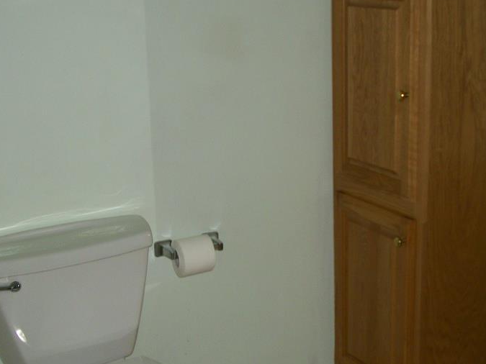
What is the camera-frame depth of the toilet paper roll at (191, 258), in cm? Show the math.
Opposite edges: (172, 260), (216, 260)
Physical span parallel to the image plane ≈ 13.3 cm
Apparent span = 216 − 172 = 44 px
Focal length ≈ 850 px
Depth = focal length × physical span ÷ apparent span = 850 × 13.3 ÷ 44 = 256.9 cm
